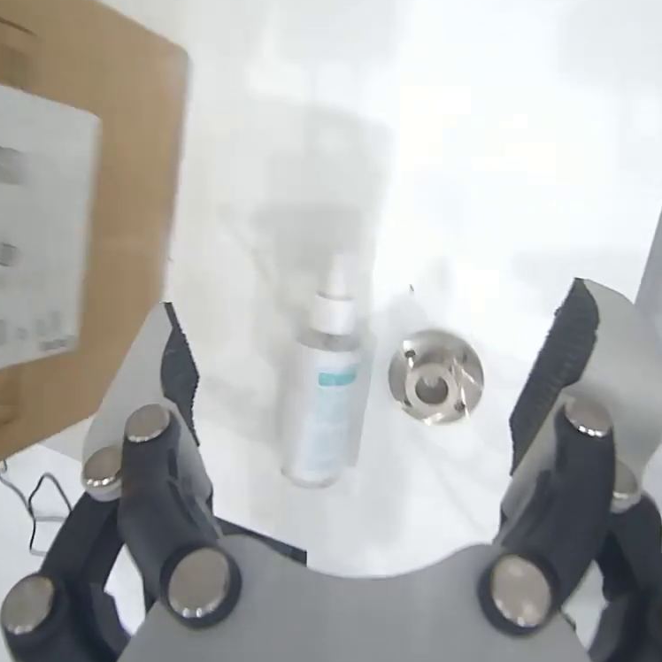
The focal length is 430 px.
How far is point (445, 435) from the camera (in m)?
0.266
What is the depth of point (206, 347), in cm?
30.0
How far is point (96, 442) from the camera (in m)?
0.083
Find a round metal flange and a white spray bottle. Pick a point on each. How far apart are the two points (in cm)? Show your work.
Round metal flange: at (434, 375), depth ≈ 25.1 cm
White spray bottle: at (320, 404), depth ≈ 24.1 cm
Offset in the image plane ≈ 6.8 cm
Depth offset = 25.1 - 24.1 = 1.0 cm
Total distance = sqrt(offset in the image plane^2 + depth offset^2) = sqrt(6.8^2 + 1.0^2) = 6.9 cm
